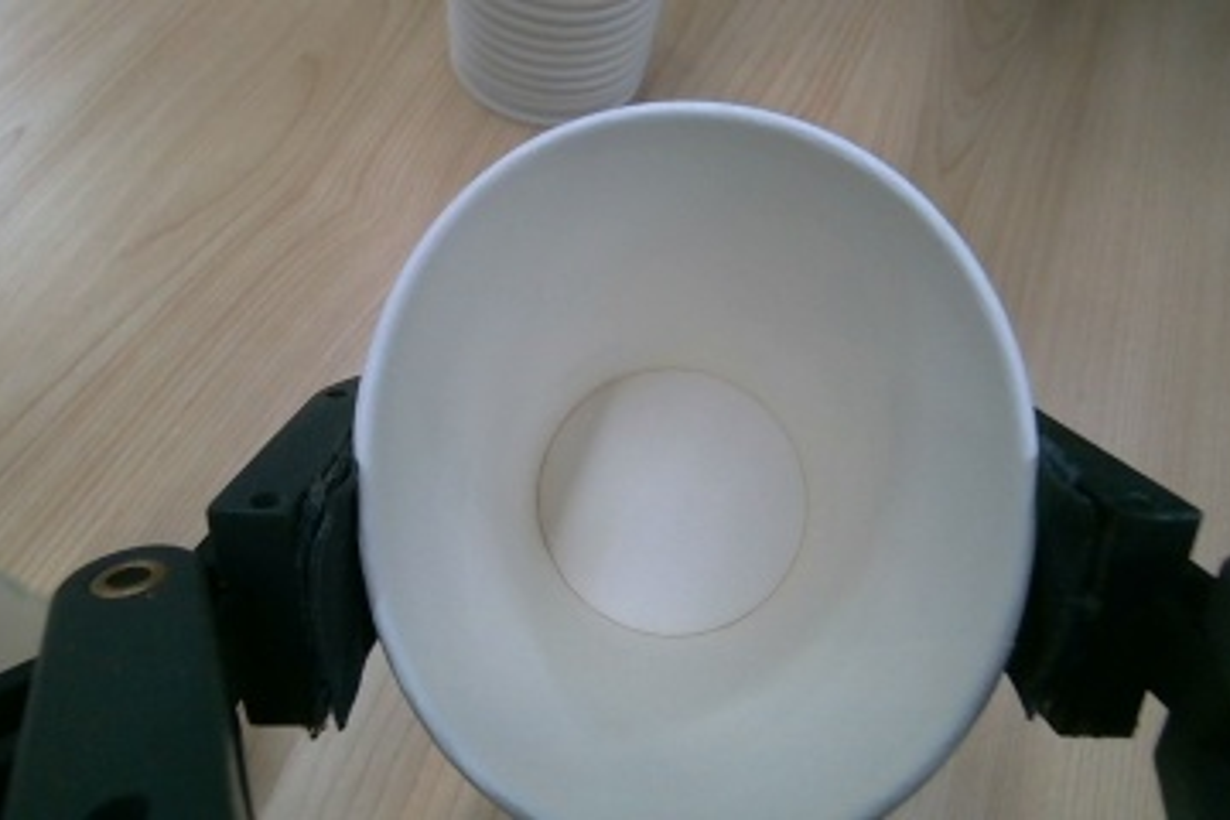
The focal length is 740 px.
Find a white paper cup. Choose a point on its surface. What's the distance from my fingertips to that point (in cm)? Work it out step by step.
Where the fingertips would meet: pixel (646, 423), depth ≈ 11.2 cm
White paper cup: pixel (695, 428), depth ≈ 13.8 cm
Forward = object depth - fingertip depth = 13.8 - 11.2 = 2.6 cm
Right of the fingertips ≈ 1.1 cm
Down from the fingertips ≈ 0.1 cm
Distance = sqrt(forward^2 + right^2 + down^2) = sqrt(2.6^2 + 1.1^2 + 0.1^2) = 2.8 cm
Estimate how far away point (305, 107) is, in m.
0.25
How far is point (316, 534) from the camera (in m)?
0.07
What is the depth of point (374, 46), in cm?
26.7
